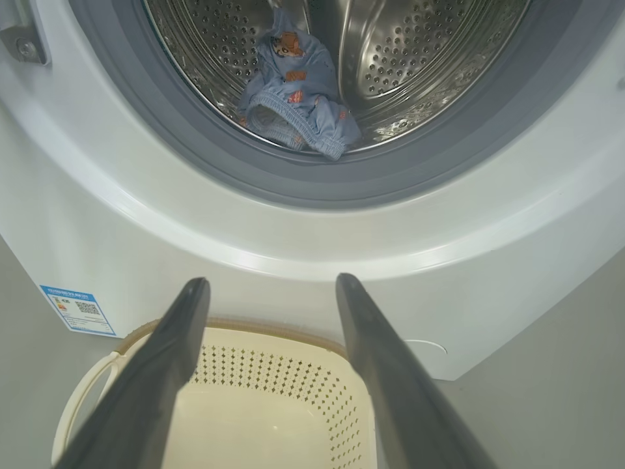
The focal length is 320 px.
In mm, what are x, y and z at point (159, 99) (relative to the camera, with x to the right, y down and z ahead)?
(-105, -93, 207)

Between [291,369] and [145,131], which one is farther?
[291,369]

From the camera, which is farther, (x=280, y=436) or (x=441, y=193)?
(x=280, y=436)

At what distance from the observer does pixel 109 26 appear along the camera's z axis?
174 mm

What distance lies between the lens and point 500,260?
0.940 ft

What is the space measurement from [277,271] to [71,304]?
26.0cm

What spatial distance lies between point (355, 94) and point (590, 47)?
36.5 cm

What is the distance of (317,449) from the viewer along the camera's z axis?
0.388 meters

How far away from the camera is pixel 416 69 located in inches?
19.73

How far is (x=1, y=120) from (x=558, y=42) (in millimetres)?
356

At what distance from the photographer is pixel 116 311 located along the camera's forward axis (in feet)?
1.178

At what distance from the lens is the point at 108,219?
25.7 centimetres

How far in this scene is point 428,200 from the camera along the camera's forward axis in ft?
0.868

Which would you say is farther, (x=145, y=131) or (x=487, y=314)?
(x=487, y=314)

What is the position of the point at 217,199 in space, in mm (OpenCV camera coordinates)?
(-80, -29, 264)

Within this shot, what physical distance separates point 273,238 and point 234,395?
24.0 cm

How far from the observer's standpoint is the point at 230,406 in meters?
0.402

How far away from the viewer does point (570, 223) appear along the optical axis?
10.09 inches

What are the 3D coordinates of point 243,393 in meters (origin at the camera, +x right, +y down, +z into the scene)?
(-0.089, 0.205, 0.407)

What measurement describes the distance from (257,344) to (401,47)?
1.534ft

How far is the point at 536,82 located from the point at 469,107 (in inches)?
1.85
